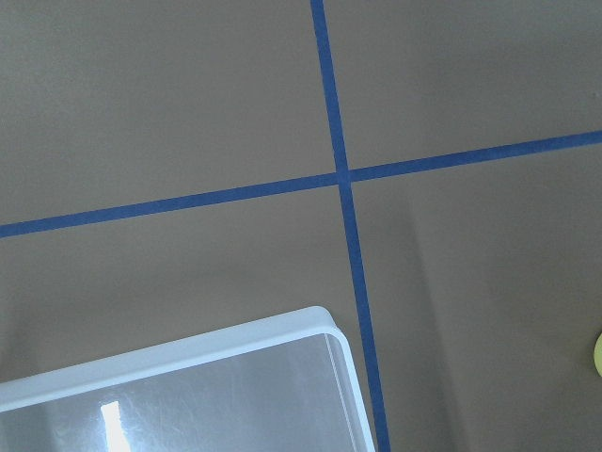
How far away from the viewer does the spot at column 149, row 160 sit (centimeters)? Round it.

35

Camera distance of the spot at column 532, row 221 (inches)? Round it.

14

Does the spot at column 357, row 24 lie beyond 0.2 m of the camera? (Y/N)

Y

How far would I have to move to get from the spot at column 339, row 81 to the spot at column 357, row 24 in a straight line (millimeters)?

46

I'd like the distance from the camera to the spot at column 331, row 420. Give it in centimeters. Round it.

36

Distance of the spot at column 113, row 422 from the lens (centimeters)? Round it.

36

